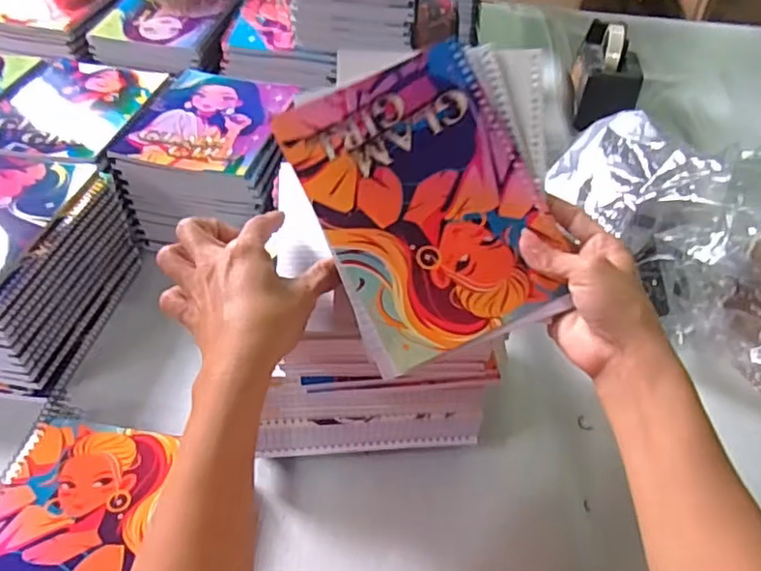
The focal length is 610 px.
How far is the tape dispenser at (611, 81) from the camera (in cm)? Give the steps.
Opposite edges: (597, 19), (601, 119)
Physical size ≈ 15.0 cm
Size in pixels = √((601 - 597)² + (119 - 19)²) = 100 px
Depth = focal length × physical size / size in pixels = 610 × 15.0 / 100 = 91.5 cm
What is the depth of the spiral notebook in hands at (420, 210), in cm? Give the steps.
Opposite edges: (394, 65), (501, 334)
Physical size ≈ 19.4 cm
Size in pixels = √((501 - 394)² + (334 - 65)²) = 289 px
Depth = focal length × physical size / size in pixels = 610 × 19.4 / 289 = 40.9 cm
